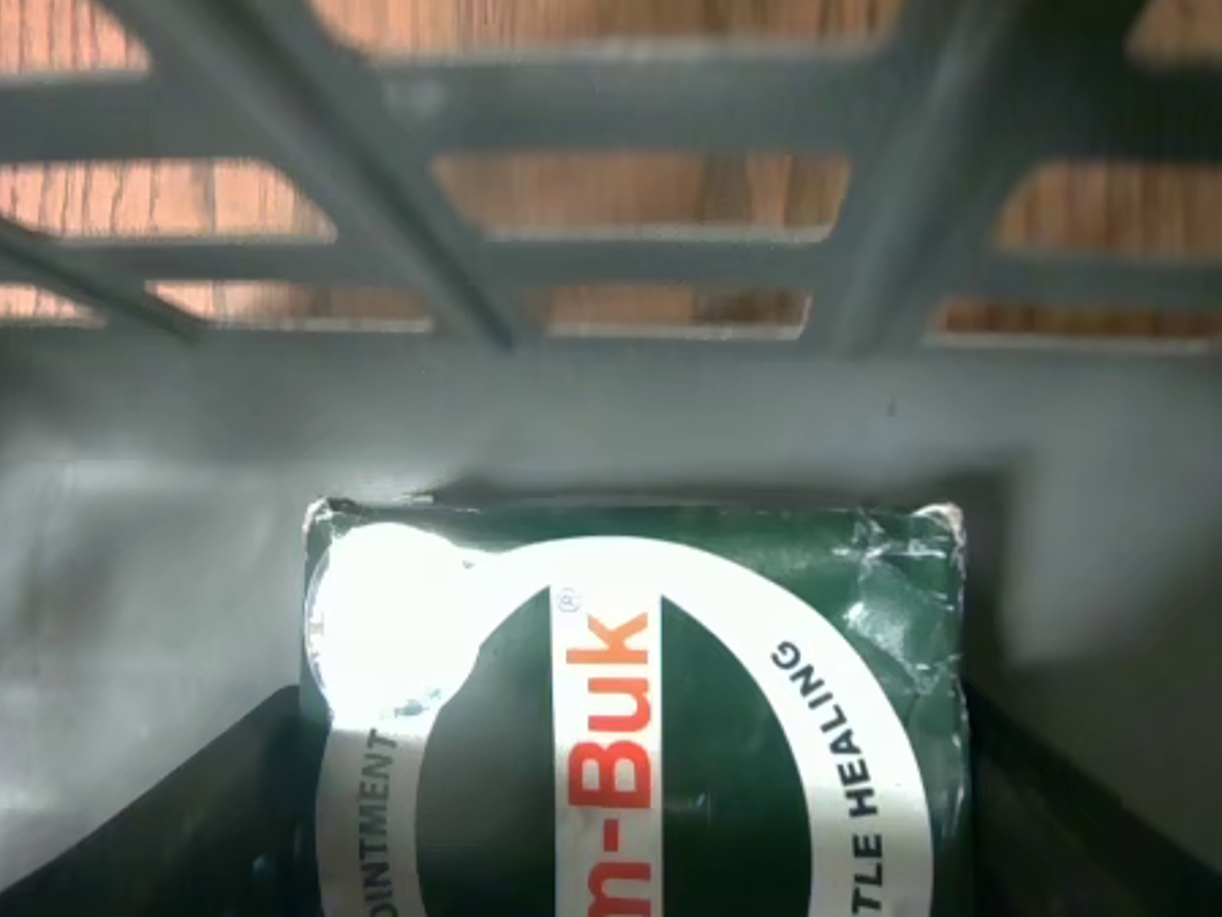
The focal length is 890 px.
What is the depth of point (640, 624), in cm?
7.6
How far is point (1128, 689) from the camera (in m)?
0.091
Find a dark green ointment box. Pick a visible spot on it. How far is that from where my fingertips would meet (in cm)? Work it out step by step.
Where the fingertips would meet: pixel (597, 741), depth ≈ 9.5 cm
Dark green ointment box: pixel (632, 695), depth ≈ 7.5 cm
Forward = object depth - fingertip depth = 7.5 - 9.5 = -2.0 cm
Right of the fingertips ≈ 0.3 cm
Down from the fingertips ≈ -1.1 cm
Total distance = √(forward² + right² + down²) = √((-2.0)² + 0.3² + (-1.1)²) = 2.3 cm
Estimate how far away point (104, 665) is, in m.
0.111
